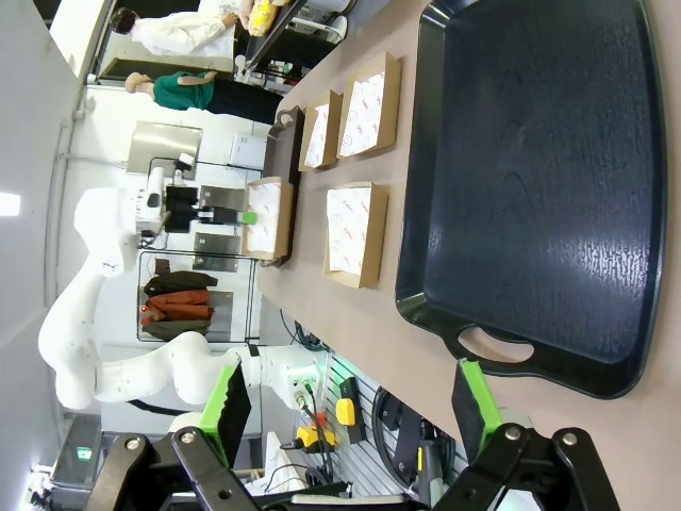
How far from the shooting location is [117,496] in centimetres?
6.6

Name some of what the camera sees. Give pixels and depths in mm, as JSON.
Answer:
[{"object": "large black tray", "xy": [532, 181], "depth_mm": 294}]

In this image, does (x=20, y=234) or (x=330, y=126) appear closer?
(x=330, y=126)

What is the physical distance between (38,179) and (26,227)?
46.2cm

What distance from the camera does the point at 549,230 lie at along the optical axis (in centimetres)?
27.8

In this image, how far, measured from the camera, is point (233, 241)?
4.025 metres

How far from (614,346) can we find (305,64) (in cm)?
265.2

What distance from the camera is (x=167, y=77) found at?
2.333 meters

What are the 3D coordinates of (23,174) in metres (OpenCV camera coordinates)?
(-2.610, -0.739, 2.337)

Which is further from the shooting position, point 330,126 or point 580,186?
point 330,126

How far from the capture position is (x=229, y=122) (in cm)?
379.7

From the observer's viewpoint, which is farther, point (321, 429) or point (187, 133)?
point (187, 133)

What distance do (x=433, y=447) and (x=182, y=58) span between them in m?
4.268

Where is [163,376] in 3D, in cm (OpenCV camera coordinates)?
(-44.1, 27.8, 86.0)

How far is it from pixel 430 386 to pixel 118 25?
8.167 feet

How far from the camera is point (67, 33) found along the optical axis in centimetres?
265.0

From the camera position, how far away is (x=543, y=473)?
81 millimetres

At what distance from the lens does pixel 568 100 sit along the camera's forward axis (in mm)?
255
